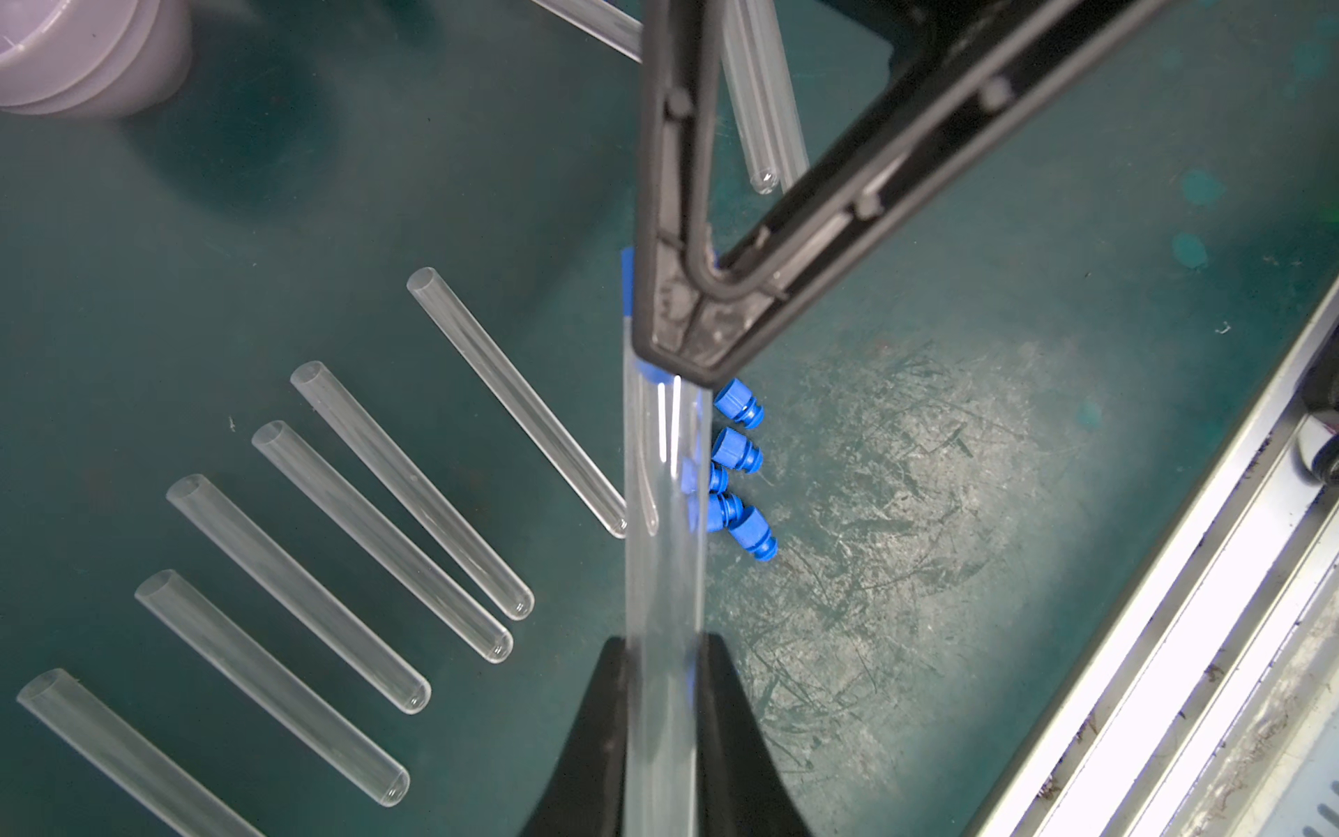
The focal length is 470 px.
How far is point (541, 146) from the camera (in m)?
0.226
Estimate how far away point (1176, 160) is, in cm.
21.7
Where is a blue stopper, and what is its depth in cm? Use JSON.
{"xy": [736, 402], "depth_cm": 20.6}
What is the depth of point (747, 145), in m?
0.223
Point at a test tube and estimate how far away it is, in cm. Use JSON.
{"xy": [314, 379], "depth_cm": 22.3}
